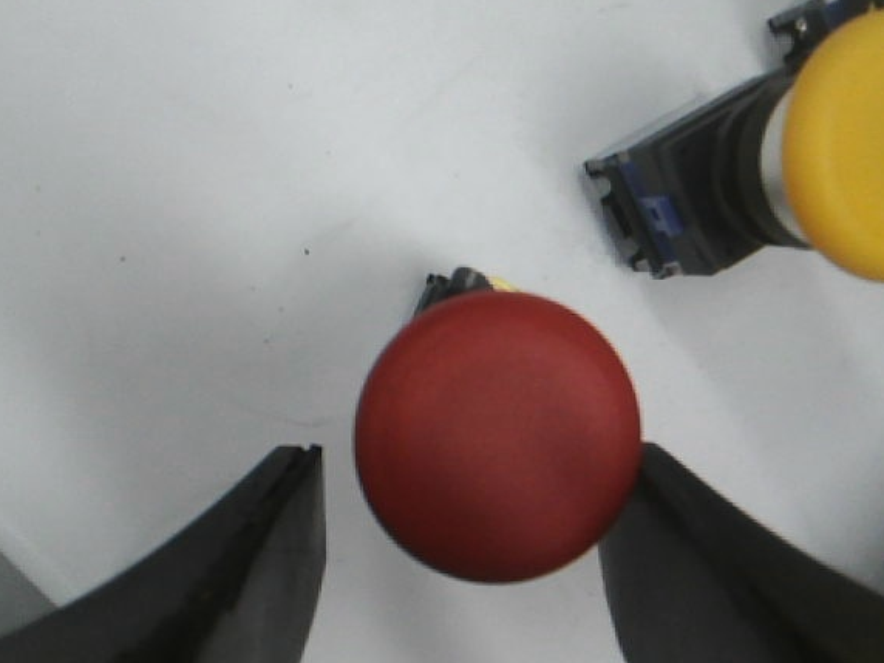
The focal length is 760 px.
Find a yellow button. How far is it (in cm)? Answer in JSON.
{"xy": [870, 115], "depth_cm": 10.5}
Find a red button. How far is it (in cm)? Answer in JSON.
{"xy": [496, 438], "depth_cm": 10.2}
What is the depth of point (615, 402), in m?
0.105
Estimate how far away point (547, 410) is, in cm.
10.2
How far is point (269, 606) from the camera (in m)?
0.092
